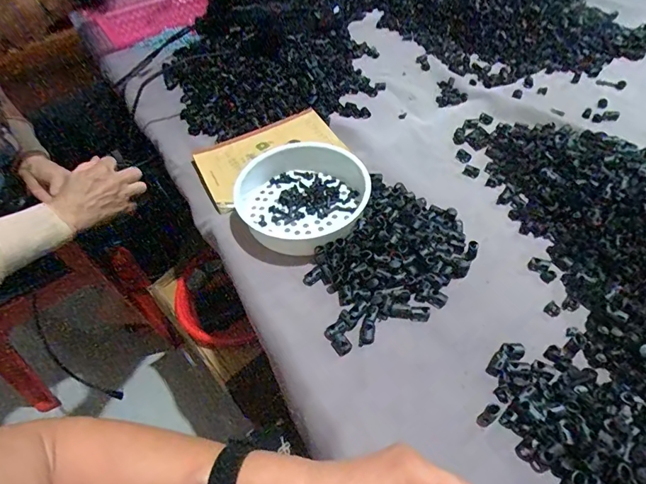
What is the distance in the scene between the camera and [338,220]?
0.521 m

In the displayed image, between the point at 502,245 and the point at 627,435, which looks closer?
the point at 627,435

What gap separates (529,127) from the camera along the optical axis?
1.916 ft

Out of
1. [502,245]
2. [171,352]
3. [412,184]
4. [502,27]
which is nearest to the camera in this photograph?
[502,245]

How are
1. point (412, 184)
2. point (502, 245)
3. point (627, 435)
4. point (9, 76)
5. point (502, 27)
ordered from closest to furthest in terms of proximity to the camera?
point (627, 435) → point (502, 245) → point (412, 184) → point (9, 76) → point (502, 27)

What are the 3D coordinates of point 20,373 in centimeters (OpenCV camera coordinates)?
(-63.9, 27.7, 87.1)

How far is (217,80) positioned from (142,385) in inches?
30.15

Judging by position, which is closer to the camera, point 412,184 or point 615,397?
point 615,397

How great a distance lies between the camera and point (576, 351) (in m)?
0.392

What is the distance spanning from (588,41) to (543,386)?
0.633m

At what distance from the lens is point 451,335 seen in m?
0.414

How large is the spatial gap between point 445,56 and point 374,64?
0.431 feet

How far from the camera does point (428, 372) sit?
39.5 cm

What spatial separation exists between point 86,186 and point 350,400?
0.446 m

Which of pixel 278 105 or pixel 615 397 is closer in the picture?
pixel 615 397

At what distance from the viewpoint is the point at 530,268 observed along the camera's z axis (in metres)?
0.456

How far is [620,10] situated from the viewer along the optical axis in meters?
0.839

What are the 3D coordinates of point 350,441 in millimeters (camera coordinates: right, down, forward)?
(25, 179, 370)

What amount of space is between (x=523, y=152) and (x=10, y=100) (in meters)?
0.776

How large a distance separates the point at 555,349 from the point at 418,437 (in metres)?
0.159

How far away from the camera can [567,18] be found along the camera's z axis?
728 mm

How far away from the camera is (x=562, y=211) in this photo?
1.557 ft

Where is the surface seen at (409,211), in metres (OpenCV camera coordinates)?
(0.104, -0.037, 0.498)
